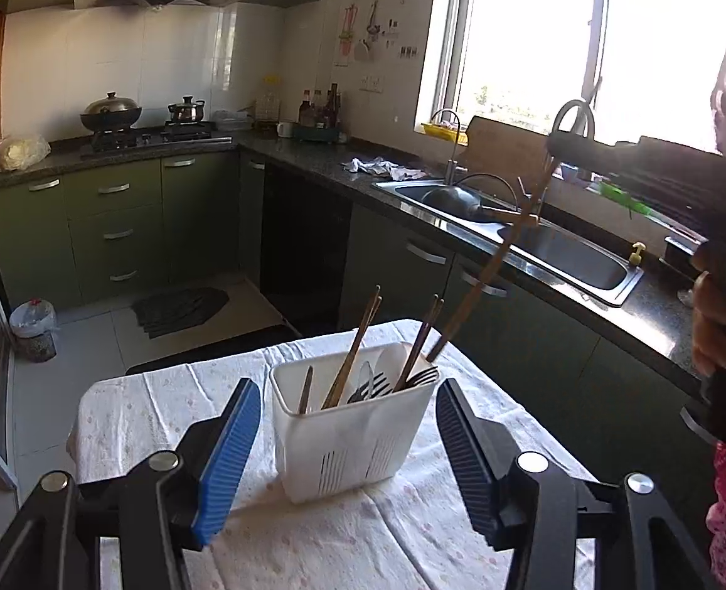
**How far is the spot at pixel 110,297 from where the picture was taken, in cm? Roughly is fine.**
Maybe 165 centimetres.

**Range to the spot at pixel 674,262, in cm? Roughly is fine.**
85 centimetres from the camera.

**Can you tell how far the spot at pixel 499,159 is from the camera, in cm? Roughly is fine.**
The depth is 130 centimetres.

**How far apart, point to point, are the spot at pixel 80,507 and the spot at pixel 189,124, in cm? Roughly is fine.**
That's roughly 210 centimetres.

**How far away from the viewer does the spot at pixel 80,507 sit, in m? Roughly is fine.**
0.06 metres or so.

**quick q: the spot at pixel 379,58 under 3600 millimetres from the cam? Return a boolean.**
true

